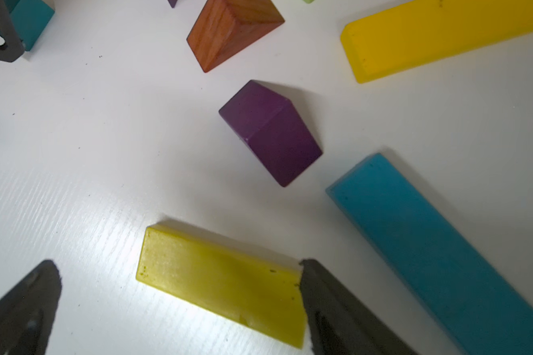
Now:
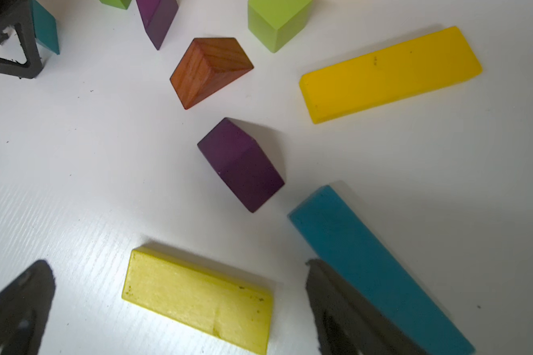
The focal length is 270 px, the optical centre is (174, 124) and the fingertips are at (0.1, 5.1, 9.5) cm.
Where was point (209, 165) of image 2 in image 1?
[233, 134]
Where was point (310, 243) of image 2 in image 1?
[355, 222]
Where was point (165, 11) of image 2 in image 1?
out of view
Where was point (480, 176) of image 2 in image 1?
out of view
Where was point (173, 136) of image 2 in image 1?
[190, 103]
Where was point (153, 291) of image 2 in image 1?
[171, 272]
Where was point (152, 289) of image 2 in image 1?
[169, 270]
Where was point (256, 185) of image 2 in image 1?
[288, 155]
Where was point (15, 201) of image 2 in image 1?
[22, 176]
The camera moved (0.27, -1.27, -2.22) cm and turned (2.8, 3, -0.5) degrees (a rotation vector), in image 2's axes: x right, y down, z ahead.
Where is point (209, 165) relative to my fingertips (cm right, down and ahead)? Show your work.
Same point in image 1: (233, 134)
Lens distortion: small, but non-square pixels can throw off triangulation
Depth ≈ 19.2 cm
Right of the camera ≈ 2.5 cm
Down from the camera ≈ 2.7 cm
Offset = (right, down, depth) − fingertips = (2.5, 2.7, 19.2) − (0.1, 5.1, 9.5) = (2.4, -2.4, 9.7) cm
Would the fingertips close on that exact spot? no
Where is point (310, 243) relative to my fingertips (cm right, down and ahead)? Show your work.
Same point in image 1: (355, 222)
Lens distortion: small
Corrected for the turn = (355, 222) rotated by (-2.8, -3, 0.5) degrees = (337, 235)
Shift in x = 337 − 310 = 27 px
Pixels from centre = 337 − 174 = 163 px
Depth = (focal length × move right − pixels from centre × move ahead) / shift = (270 × 0.27 − 163 × (-2.22)) / 27 = (72.9 − (-361.86)) / 27 = 434.76 / 27 = 16.1 cm
Right of the camera ≈ 8.1 cm
Down from the camera ≈ 6.7 cm
Offset = (right, down, depth) − fingertips = (8.1, 6.7, 16.1) − (0.1, 5.1, 9.5) = (8.0, 1.6, 6.6) cm
Would the fingertips close on that exact spot? no
